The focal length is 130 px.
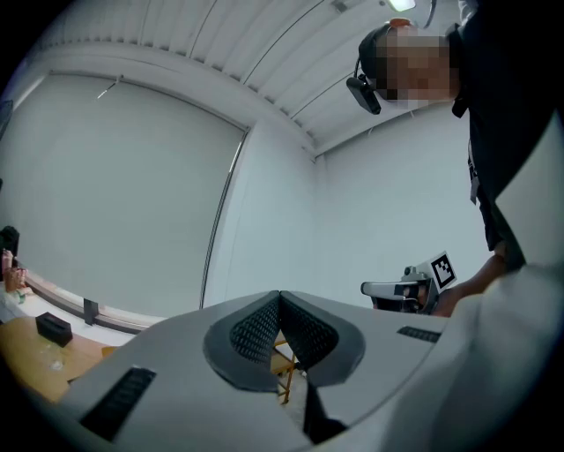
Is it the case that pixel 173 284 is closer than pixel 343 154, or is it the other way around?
pixel 173 284

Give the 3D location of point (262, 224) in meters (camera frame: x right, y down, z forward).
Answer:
(-0.151, -0.008, 1.084)

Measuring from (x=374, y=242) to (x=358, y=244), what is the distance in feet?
0.492

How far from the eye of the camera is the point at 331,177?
158.1 cm

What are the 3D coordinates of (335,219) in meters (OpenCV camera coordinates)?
(0.604, -0.070, 1.406)

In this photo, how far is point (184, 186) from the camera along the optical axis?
88.1cm

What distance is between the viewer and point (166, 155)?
0.789 metres

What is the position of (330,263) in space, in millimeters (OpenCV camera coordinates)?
(520, 392, 1301)

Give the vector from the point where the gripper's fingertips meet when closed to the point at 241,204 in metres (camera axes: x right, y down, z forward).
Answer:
(-0.304, -0.217, 0.880)

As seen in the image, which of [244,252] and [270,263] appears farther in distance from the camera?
[270,263]

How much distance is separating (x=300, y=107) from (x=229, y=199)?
1.408m

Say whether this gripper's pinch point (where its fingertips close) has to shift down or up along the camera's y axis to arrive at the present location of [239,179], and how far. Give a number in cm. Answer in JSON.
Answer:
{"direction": "up", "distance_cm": 42.1}

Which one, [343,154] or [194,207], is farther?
[343,154]

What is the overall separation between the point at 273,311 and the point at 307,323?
0.032 metres

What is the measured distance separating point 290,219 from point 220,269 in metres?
0.774

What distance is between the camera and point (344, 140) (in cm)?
145.7

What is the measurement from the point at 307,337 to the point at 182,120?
1.610 metres

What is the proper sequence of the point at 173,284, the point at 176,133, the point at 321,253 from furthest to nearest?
the point at 321,253 → the point at 176,133 → the point at 173,284

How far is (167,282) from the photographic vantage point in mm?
719

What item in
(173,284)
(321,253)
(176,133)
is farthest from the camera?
(321,253)

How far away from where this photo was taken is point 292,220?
1309 mm

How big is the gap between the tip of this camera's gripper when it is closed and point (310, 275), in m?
1.362

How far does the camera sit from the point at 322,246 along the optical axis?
4.669 ft

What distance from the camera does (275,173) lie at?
126.8 cm

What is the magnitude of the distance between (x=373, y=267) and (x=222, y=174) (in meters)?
1.565

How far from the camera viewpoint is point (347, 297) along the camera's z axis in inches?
42.14

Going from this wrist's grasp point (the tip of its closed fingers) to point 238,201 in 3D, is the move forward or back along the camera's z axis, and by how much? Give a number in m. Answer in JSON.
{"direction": "forward", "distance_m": 0.863}
